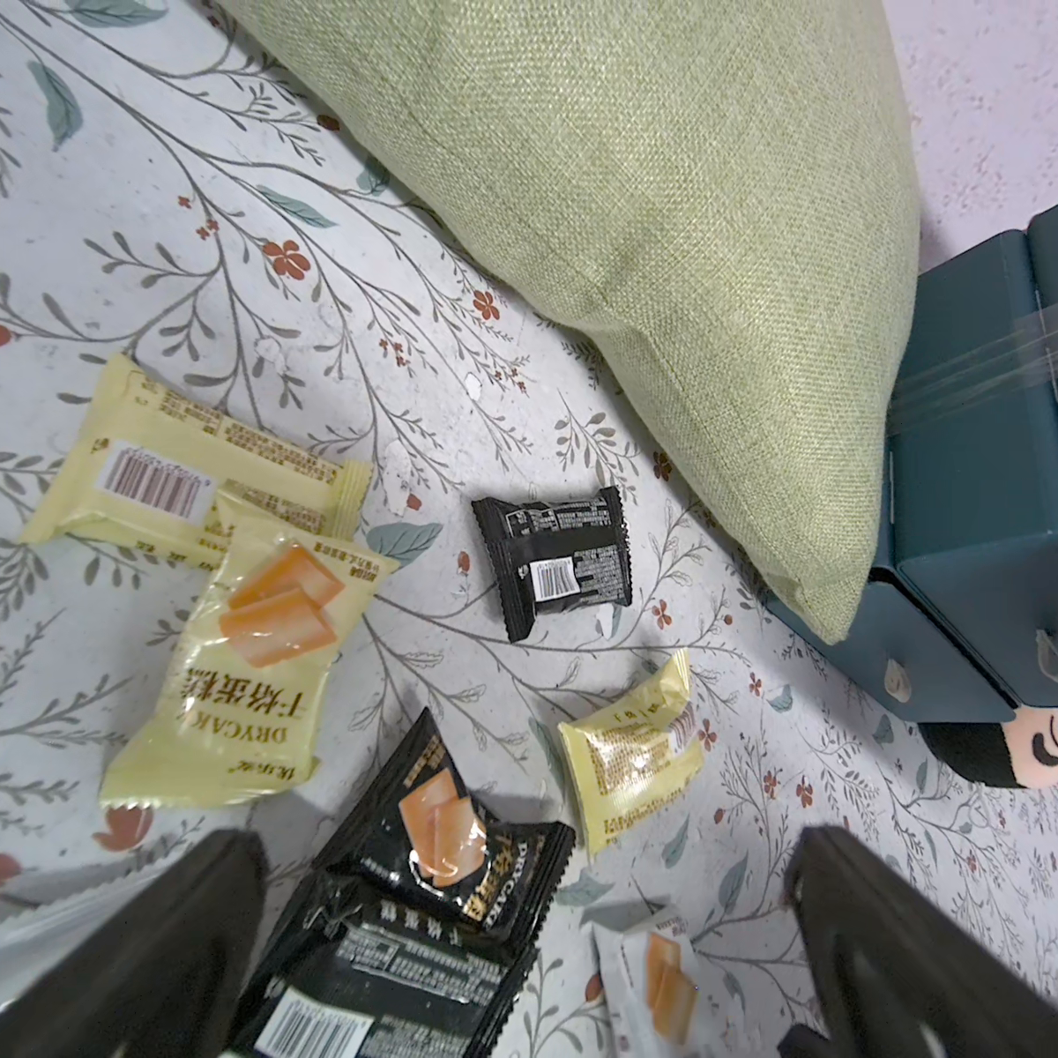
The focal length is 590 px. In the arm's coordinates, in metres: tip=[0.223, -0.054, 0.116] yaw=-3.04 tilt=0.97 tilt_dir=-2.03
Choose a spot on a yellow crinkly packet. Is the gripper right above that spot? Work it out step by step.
Yellow crinkly packet: pixel (223, 747)
Spot straight below the gripper: (315, 794)
Error right in the image ≈ -0.031 m
Error up in the image ≈ 0.014 m
Image right, in the arm's axes = (cos(yaw), sin(yaw)) = (cos(-3.04), sin(-3.04)) = (-0.995, -0.101)
Image up, in the arm's axes = (-sin(yaw), cos(yaw)) = (0.101, -0.995)
Move = error right * image right + error up * image up = -0.031 * (-0.995, -0.101) + 0.014 * (0.101, -0.995) = (0.032, -0.011) m
New position = tip + move = (0.223, -0.054) + (0.032, -0.011) = (0.255, -0.065) m
Distance to move = sqrt(0.032^2 + (-0.011)^2) = 0.034 m
Lined up (within 0.02 m)? 0.034 >= 0.02, so no
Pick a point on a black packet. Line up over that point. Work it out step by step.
Black packet: pixel (558, 548)
Spot straight below the gripper: (315, 794)
Error right in the image ≈ 0.084 m
Error up in the image ≈ 0.083 m
Image right, in the arm's axes = (cos(yaw), sin(yaw)) = (cos(-3.04), sin(-3.04)) = (-0.995, -0.101)
Image up, in the arm's axes = (-sin(yaw), cos(yaw)) = (0.101, -0.995)
Move = error right * image right + error up * image up = 0.084 * (-0.995, -0.101) + 0.083 * (0.101, -0.995) = (-0.075, -0.091) m
New position = tip + move = (0.223, -0.054) + (-0.075, -0.091) = (0.148, -0.145) m
Distance to move = sqrt((-0.075)^2 + (-0.091)^2) = 0.118 m
Already lined up (within 0.02 m)? 0.118 >= 0.02, so no
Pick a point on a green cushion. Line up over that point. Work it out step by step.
Green cushion: pixel (664, 160)
Spot straight below the gripper: (315, 794)
Error right in the image ≈ 0.061 m
Error up in the image ≈ 0.184 m
Image right, in the arm's axes = (cos(yaw), sin(yaw)) = (cos(-3.04), sin(-3.04)) = (-0.995, -0.101)
Image up, in the arm's axes = (-sin(yaw), cos(yaw)) = (0.101, -0.995)
Move = error right * image right + error up * image up = 0.061 * (-0.995, -0.101) + 0.184 * (0.101, -0.995) = (-0.042, -0.189) m
New position = tip + move = (0.223, -0.054) + (-0.042, -0.189) = (0.181, -0.243) m
Distance to move = sqrt((-0.042)^2 + (-0.189)^2) = 0.194 m
Already lined up (within 0.02 m)? 0.194 >= 0.02, so no
